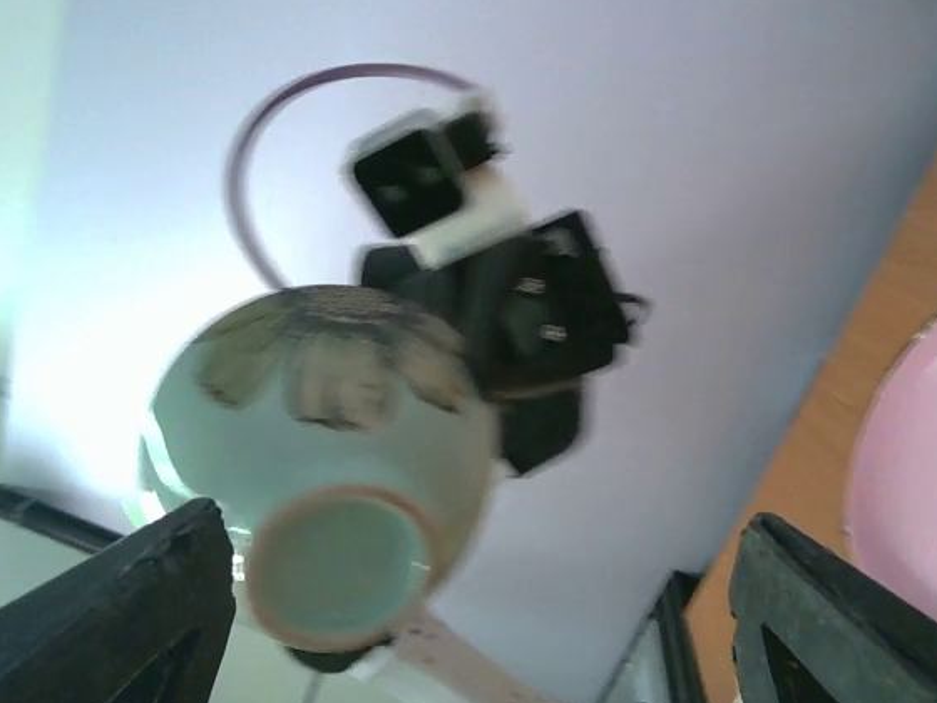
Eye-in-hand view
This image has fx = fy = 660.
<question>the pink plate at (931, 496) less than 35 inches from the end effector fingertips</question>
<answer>Yes.</answer>
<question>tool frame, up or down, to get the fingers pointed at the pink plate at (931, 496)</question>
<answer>Down.</answer>
